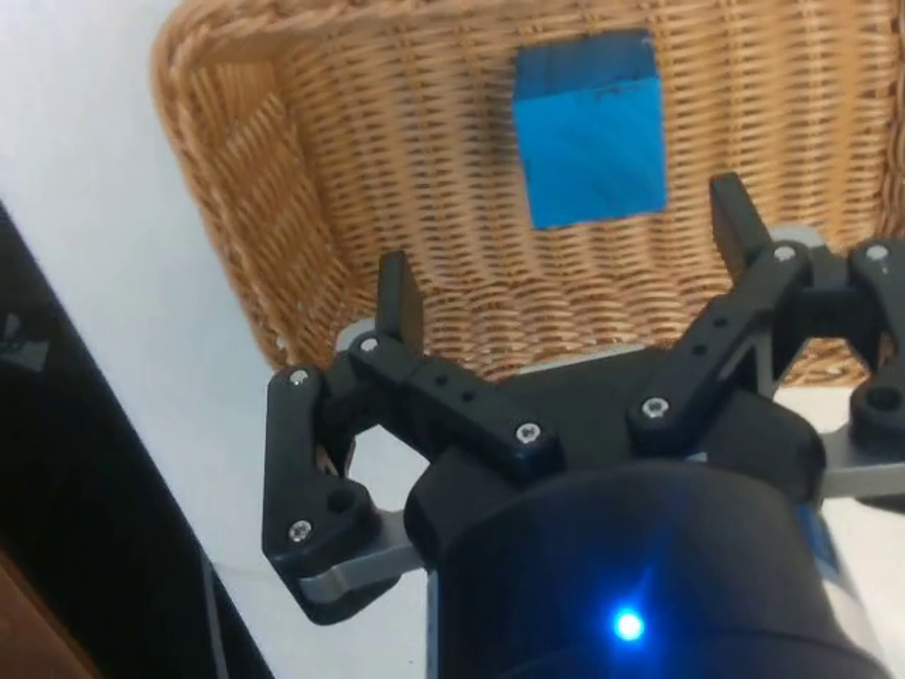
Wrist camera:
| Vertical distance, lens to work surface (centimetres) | 33.7 |
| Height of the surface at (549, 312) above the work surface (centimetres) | 2.9 |
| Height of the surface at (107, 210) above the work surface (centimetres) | 0.0 |
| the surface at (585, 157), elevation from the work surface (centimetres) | 6.8 |
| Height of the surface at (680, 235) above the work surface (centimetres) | 1.5 |
